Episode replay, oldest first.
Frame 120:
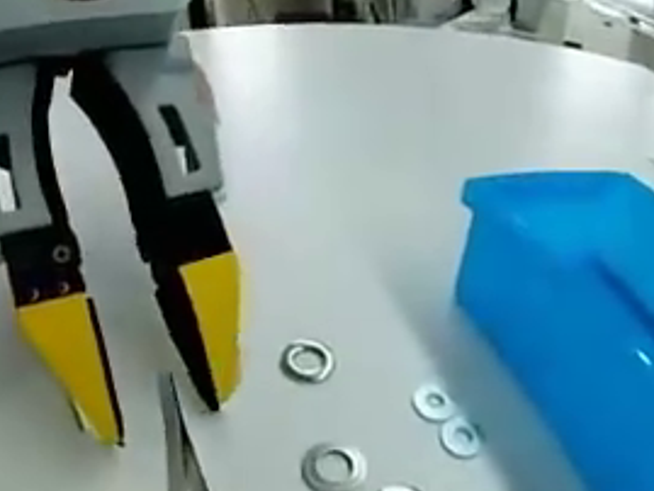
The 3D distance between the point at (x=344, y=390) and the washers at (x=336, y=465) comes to 3.1 centimetres.
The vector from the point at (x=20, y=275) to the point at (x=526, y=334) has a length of 16.8 centimetres.
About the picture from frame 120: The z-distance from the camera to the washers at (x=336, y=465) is 14.9 centimetres.
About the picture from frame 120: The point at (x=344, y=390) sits 17.4 centimetres from the camera.
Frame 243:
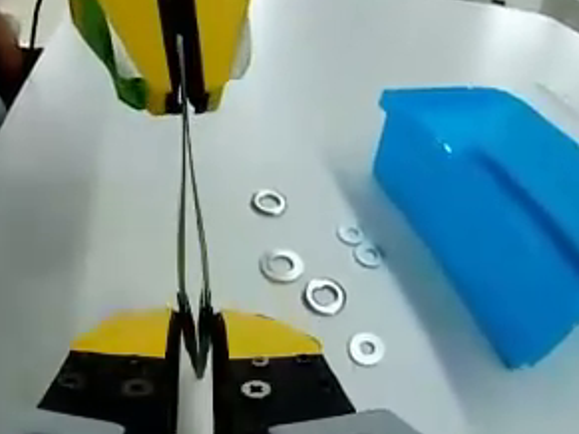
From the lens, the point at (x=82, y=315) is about 15.7 centimetres away.
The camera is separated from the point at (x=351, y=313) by 18.4 centimetres.
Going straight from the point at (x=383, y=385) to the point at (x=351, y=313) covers 3.8 centimetres.
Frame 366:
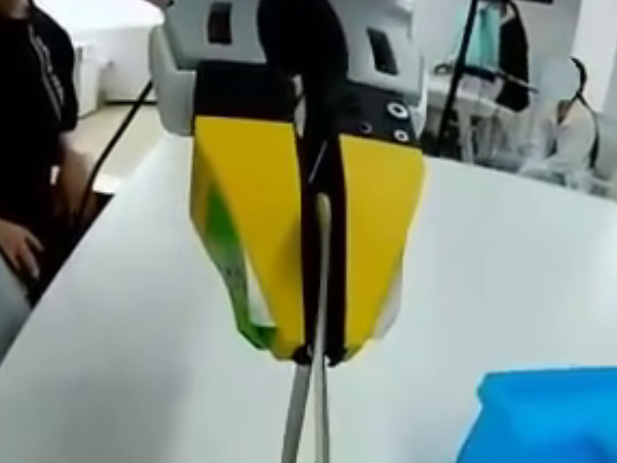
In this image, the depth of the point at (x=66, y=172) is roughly 88.5 centimetres.
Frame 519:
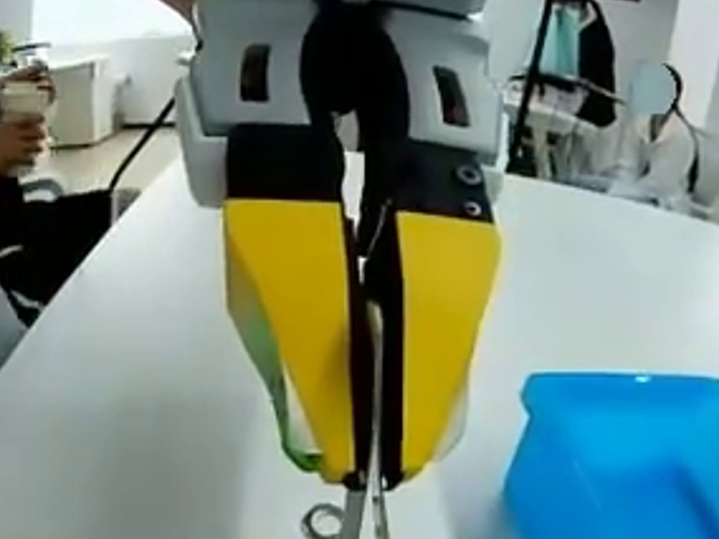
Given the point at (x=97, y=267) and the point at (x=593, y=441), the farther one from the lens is the point at (x=97, y=267).
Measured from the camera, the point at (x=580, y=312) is 37.0 centimetres away.
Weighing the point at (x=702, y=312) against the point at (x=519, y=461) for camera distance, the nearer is the point at (x=519, y=461).
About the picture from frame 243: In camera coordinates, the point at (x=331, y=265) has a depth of 20.4 centimetres.
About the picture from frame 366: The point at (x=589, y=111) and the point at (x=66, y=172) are 232.8 centimetres apart.
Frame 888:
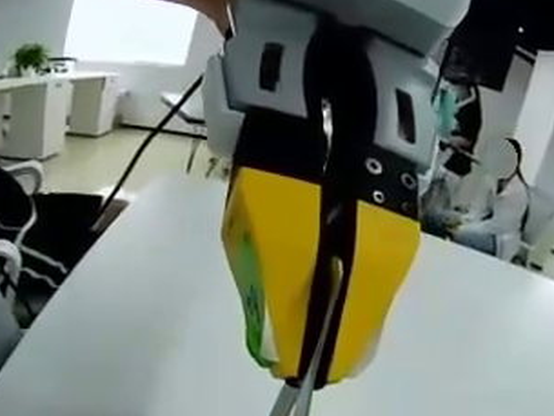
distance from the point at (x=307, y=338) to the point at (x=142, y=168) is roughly 329.7 centimetres
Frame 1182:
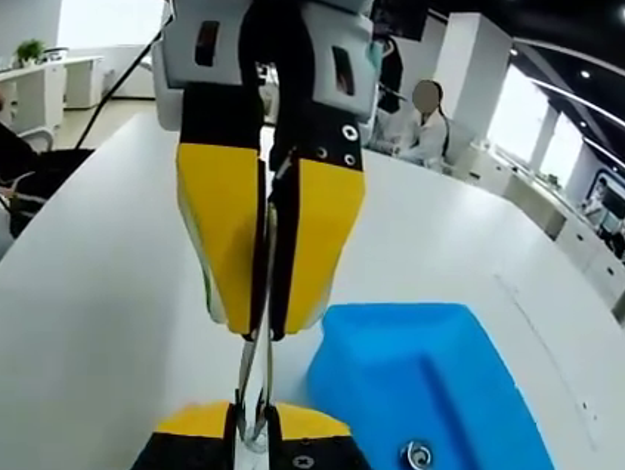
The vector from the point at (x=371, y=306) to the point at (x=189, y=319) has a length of 11.6 centimetres.
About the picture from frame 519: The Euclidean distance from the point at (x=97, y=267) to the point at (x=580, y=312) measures 34.9 centimetres.
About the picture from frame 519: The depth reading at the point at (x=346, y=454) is 7.6 centimetres.
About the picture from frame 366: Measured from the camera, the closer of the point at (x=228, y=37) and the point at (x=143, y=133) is the point at (x=228, y=37).
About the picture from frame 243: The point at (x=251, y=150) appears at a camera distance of 26.8 centimetres.
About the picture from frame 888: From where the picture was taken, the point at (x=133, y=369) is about 24.5 centimetres away.
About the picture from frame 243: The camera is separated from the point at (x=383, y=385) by 15.9 centimetres.
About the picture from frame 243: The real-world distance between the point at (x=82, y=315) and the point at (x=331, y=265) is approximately 11.5 centimetres.
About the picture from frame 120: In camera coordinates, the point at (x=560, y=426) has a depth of 16.2 centimetres.
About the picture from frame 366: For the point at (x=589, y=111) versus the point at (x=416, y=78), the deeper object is the point at (x=589, y=111).
